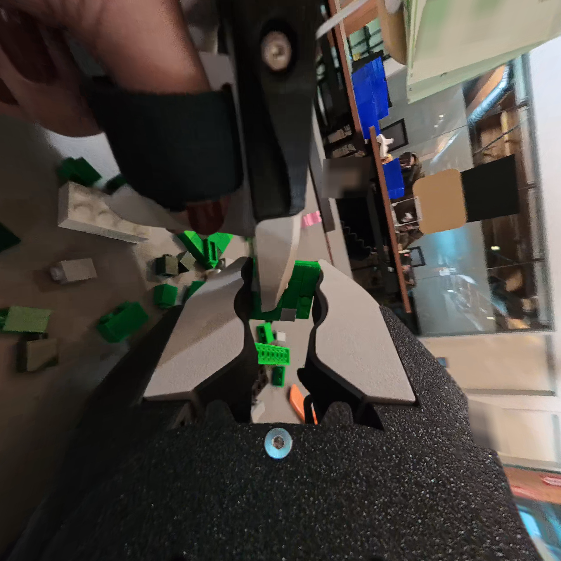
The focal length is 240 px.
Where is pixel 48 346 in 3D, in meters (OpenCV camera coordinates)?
(-0.077, 0.022, 0.078)

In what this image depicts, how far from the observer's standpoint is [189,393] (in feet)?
0.204

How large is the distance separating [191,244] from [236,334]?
8.7 centimetres

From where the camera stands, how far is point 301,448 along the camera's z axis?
0.049 metres

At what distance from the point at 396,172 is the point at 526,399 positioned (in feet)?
13.156

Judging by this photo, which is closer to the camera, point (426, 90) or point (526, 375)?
point (426, 90)

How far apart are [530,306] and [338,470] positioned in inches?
178.20

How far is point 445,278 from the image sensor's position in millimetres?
3422

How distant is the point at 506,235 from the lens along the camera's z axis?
304.6 cm

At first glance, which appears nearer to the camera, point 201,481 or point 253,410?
point 201,481

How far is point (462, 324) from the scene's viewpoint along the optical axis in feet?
11.419

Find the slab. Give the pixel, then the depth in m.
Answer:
[303,288], 0.116 m

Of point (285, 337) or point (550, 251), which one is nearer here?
point (285, 337)

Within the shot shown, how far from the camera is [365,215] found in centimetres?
164.0

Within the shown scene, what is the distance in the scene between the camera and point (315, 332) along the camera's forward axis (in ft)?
0.264

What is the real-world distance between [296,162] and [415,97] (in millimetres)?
393

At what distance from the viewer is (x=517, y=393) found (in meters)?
3.377

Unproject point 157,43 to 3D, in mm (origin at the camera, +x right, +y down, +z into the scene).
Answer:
(-23, -45, 44)
